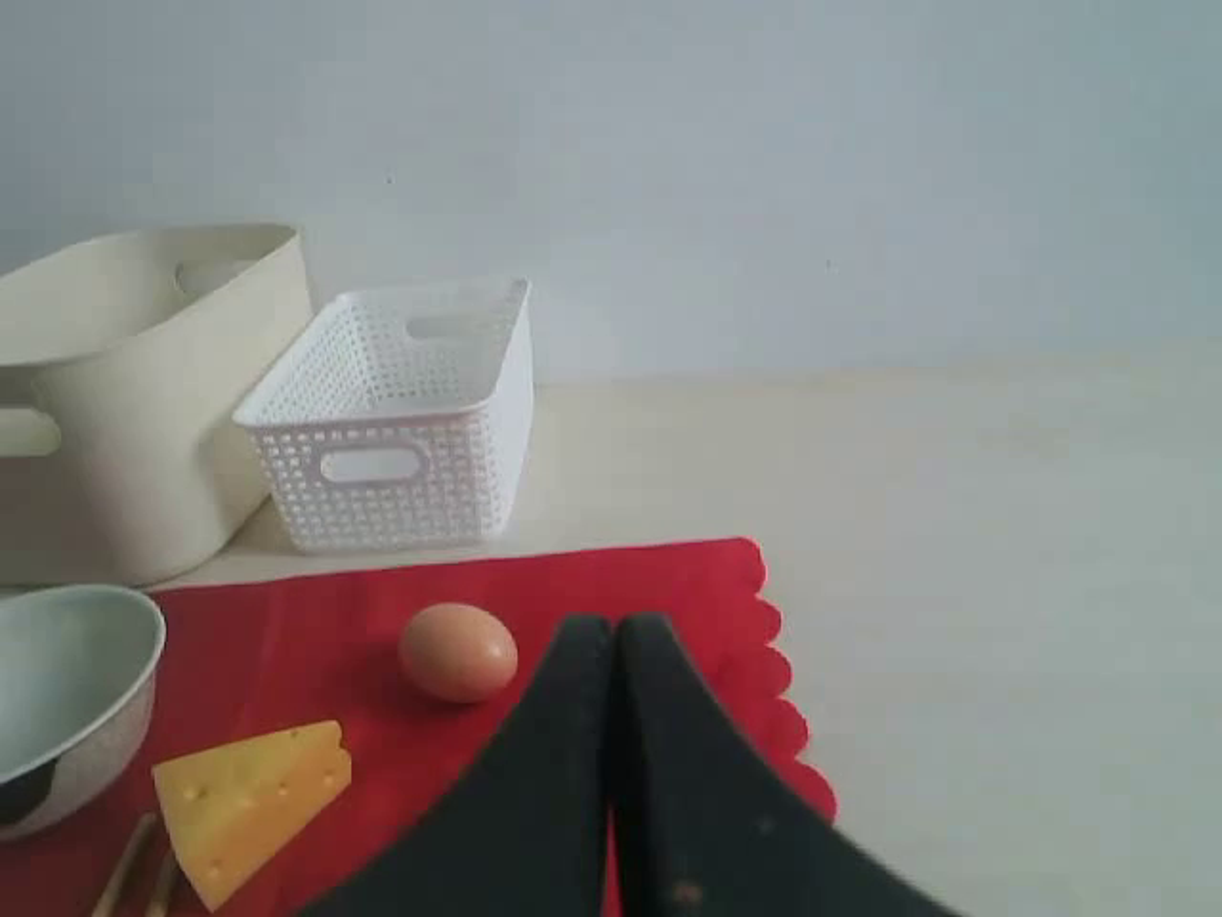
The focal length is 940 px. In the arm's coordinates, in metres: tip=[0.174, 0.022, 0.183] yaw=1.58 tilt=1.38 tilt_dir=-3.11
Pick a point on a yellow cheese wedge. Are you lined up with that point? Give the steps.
Yellow cheese wedge: pixel (235, 801)
Going straight down, the gripper lands: below the picture
Error right in the picture ≈ -0.161 m
Error up in the picture ≈ 0.143 m
Picture right, in the arm's axes = (cos(yaw), sin(yaw)) = (cos(1.58), sin(1.58)) = (-0.009, 1.000)
Picture up, in the arm's axes = (-sin(yaw), cos(yaw)) = (-1.000, -0.009)
Move = error right × picture right + error up × picture up = -0.161 × (-0.009, 1.000) + 0.143 × (-1.000, -0.009) = (-0.142, -0.162) m
New position = tip + move = (0.174, 0.022) + (-0.142, -0.162) = (0.032, -0.140) m
Length of the move = √((-0.142)² + (-0.162)²) = 0.215 m
Lined up (within 0.02 m)? 0.215 ≥ 0.02, so no
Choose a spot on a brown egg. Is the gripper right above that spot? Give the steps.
Brown egg: pixel (455, 650)
Going straight down, the gripper lands: below the picture
Error right in the picture ≈ -0.089 m
Error up in the picture ≈ 0.214 m
Picture right, in the arm's axes = (cos(yaw), sin(yaw)) = (cos(1.58), sin(1.58)) = (-0.009, 1.000)
Picture up, in the arm's axes = (-sin(yaw), cos(yaw)) = (-1.000, -0.009)
Move = error right × picture right + error up × picture up = -0.089 × (-0.009, 1.000) + 0.214 × (-1.000, -0.009) = (-0.213, -0.091) m
New position = tip + move = (0.174, 0.022) + (-0.213, -0.091) = (-0.039, -0.069) m
Length of the move = √((-0.213)² + (-0.091)²) = 0.232 m
Lined up (within 0.02 m)? 0.232 ≥ 0.02, so no
